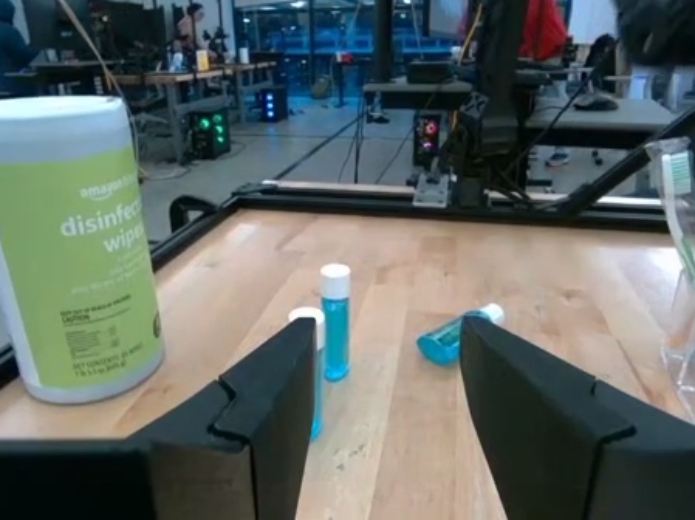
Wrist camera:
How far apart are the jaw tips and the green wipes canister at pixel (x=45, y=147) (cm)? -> 29.2 cm.
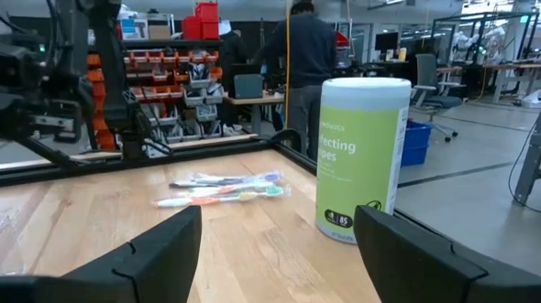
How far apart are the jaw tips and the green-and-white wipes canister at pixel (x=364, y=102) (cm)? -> 27.3 cm.
